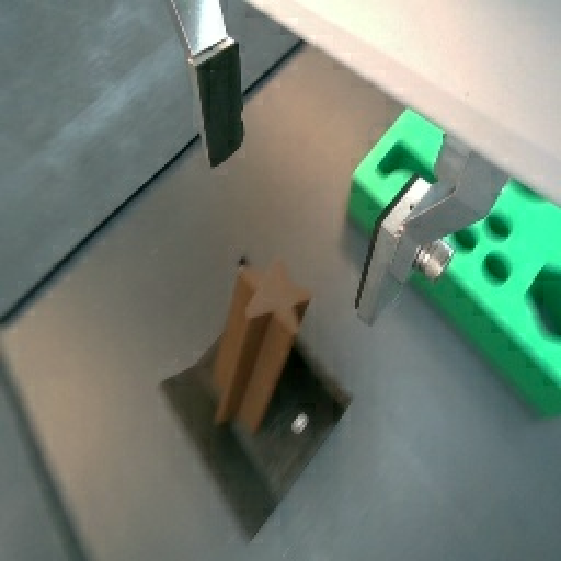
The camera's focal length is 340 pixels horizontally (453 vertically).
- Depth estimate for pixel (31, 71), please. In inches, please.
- About 13.3 in from the camera.
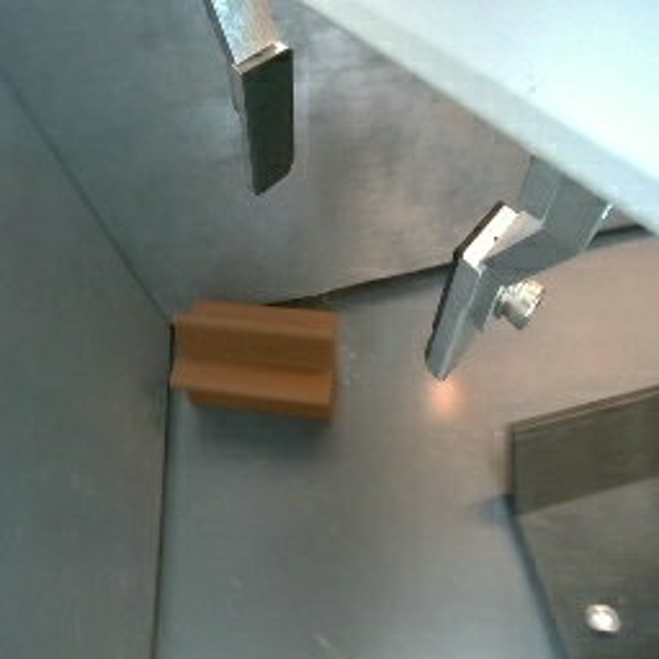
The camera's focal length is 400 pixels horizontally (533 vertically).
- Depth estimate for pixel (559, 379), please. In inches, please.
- About 10.9 in from the camera.
